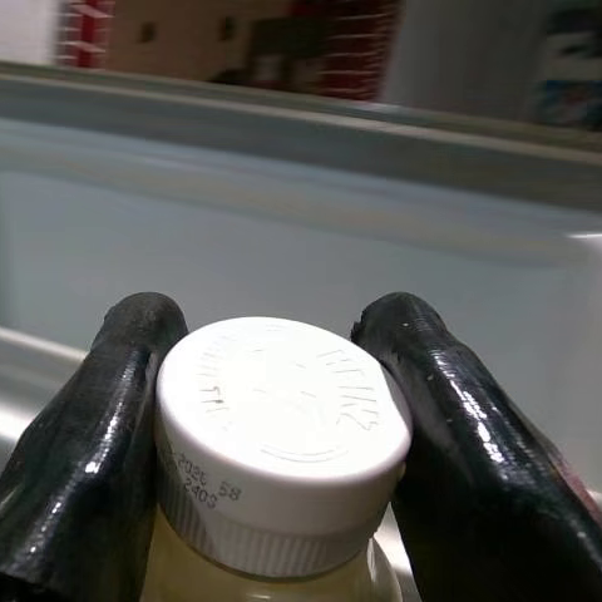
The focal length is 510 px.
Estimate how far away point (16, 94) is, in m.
0.275
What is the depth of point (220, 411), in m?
0.065
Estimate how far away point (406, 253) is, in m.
0.231
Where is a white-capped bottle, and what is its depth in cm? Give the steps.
Pixel: (282, 427)
Endpoints: (159, 456), (400, 472)
Size in pixels = sqrt((400 - 159)^2 + (472 - 456)^2) = 242 px
Real size ≈ 3.1 cm
Depth = focal length * real size / size in pixels = 510 * 3.1 / 242 = 6.5 cm
